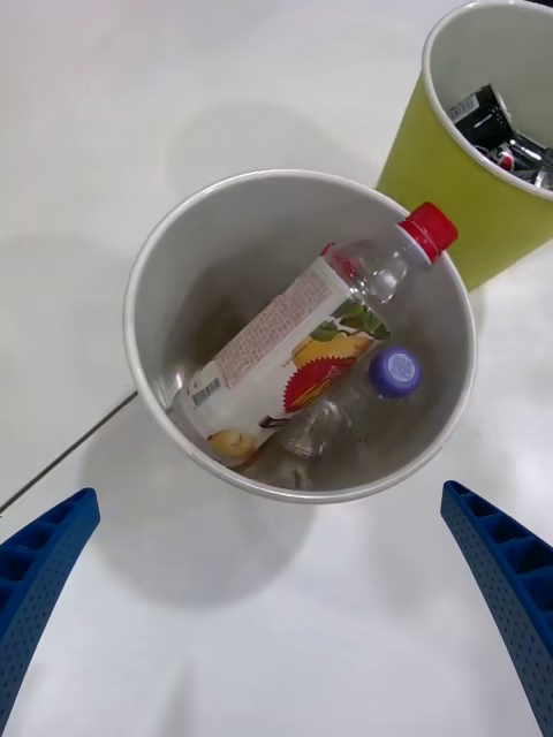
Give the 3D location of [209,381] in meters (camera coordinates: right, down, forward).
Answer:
(-0.043, 0.007, 0.299)

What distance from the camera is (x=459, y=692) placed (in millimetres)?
415

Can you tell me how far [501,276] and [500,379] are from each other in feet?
0.462

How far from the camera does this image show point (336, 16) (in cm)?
66.5

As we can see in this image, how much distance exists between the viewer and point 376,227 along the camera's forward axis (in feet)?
1.030

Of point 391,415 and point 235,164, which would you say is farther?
point 235,164

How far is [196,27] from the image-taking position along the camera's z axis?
0.617 meters

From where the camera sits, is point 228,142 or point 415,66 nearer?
point 228,142

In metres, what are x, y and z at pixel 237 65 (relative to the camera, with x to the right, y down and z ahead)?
(-0.050, -0.414, 0.607)

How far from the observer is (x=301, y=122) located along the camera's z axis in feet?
1.942

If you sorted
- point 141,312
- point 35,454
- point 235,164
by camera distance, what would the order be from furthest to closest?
1. point 235,164
2. point 35,454
3. point 141,312

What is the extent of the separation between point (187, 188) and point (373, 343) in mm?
368

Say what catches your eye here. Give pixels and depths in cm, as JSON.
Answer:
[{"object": "purple-capped bottle", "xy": [371, 392], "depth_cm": 29.4}]

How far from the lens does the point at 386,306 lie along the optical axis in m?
0.272

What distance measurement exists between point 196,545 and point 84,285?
29.1 cm

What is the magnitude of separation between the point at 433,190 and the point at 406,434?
21.9 centimetres

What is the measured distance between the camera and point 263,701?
391 mm

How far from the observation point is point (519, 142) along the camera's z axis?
0.429 meters
